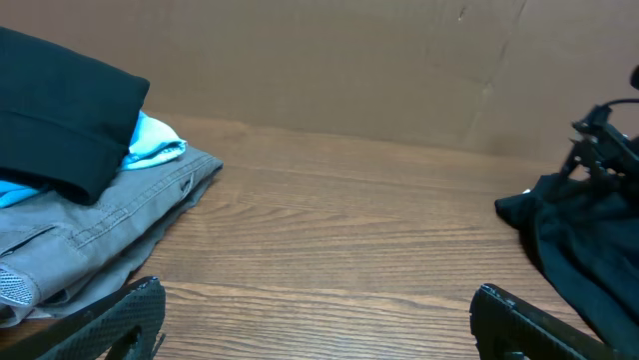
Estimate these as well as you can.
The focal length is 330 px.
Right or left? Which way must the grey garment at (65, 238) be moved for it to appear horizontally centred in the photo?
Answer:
right
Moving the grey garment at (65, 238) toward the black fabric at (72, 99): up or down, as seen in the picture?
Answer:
up
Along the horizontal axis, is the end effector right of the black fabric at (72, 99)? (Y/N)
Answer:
Y
